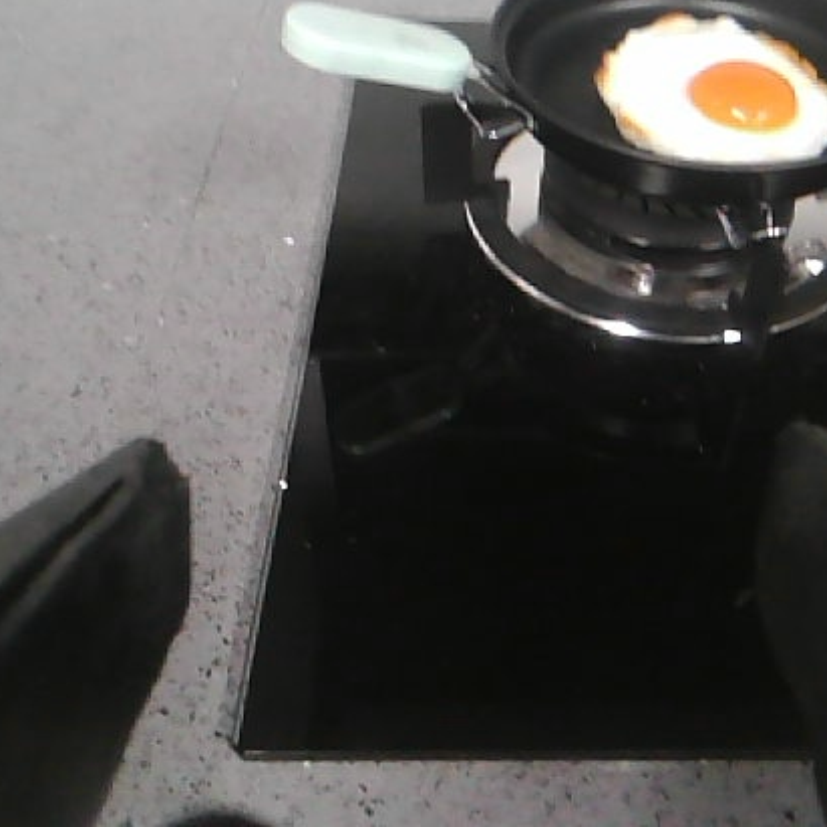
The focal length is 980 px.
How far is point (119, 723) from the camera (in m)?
0.091
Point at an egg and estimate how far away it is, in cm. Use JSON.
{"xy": [713, 91], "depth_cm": 37.3}
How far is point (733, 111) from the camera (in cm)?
36.6
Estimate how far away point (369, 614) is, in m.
0.297
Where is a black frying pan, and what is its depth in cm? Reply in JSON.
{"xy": [574, 11], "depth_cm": 43.0}
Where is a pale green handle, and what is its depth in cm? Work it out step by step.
Position in the image: (337, 41)
Edges: (284, 29), (474, 67)
Apparent span = √((474 − 284)² + (67 − 29)²) = 194 px
Real span ≈ 6.5 cm
Distance from the camera = focal length × real span / apparent span = 980 × 6.5 / 194 = 32.8 cm
